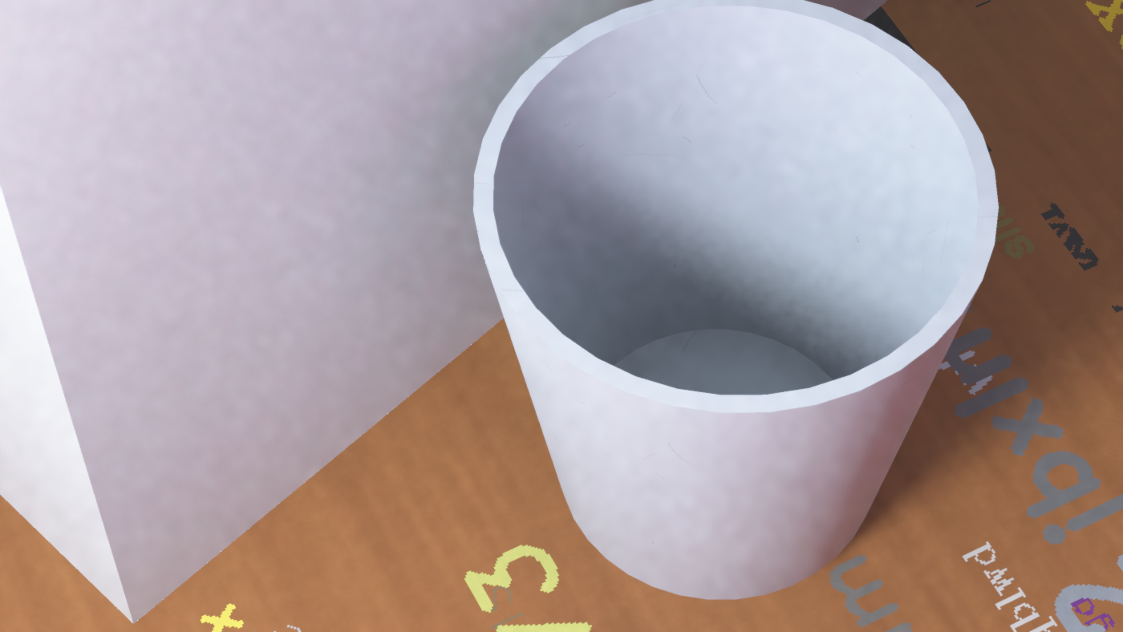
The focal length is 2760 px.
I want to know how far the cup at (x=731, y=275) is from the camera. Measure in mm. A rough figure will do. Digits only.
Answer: 483
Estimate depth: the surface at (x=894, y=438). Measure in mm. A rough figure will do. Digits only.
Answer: 433
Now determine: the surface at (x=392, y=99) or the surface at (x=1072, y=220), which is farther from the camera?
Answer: surface at (x=1072, y=220)
